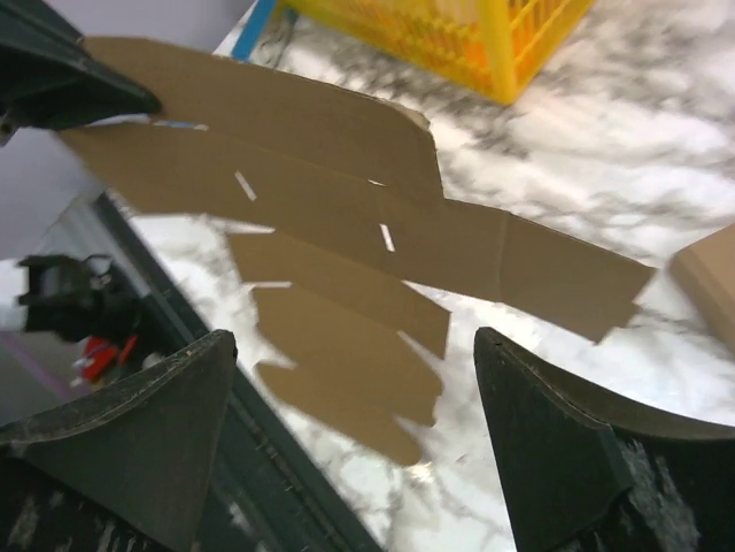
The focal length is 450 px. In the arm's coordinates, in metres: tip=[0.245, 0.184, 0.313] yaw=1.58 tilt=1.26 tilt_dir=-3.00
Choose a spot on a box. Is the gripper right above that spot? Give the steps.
Box: pixel (703, 267)
Spot straight below the gripper: (488, 408)
Offset right in the image ≈ 0.175 m
Offset up in the image ≈ 0.089 m
Image right, in the arm's axes = (cos(yaw), sin(yaw)) = (cos(1.58), sin(1.58)) = (-0.009, 1.000)
Image up, in the arm's axes = (-sin(yaw), cos(yaw)) = (-1.000, -0.009)
Move = offset right · image right + offset up · image up = 0.175 · (-0.009, 1.000) + 0.089 · (-1.000, -0.009) = (-0.091, 0.174) m
New position = tip + move = (0.245, 0.184) + (-0.091, 0.174) = (0.154, 0.358) m
Length of the move = √((-0.091)² + 0.174²) = 0.196 m
Lined up (within 0.02 m)? 0.196 ≥ 0.02, so no
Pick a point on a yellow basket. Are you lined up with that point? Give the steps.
Yellow basket: pixel (488, 45)
Spot straight below the gripper: (488, 408)
Offset right in the image ≈ 0.048 m
Offset up in the image ≈ 0.297 m
Image right, in the arm's axes = (cos(yaw), sin(yaw)) = (cos(1.58), sin(1.58)) = (-0.009, 1.000)
Image up, in the arm's axes = (-sin(yaw), cos(yaw)) = (-1.000, -0.009)
Move = offset right · image right + offset up · image up = 0.048 · (-0.009, 1.000) + 0.297 · (-1.000, -0.009) = (-0.297, 0.045) m
New position = tip + move = (0.245, 0.184) + (-0.297, 0.045) = (-0.052, 0.229) m
Length of the move = √((-0.297)² + 0.045²) = 0.300 m
Lined up (within 0.02 m)? 0.300 ≥ 0.02, so no
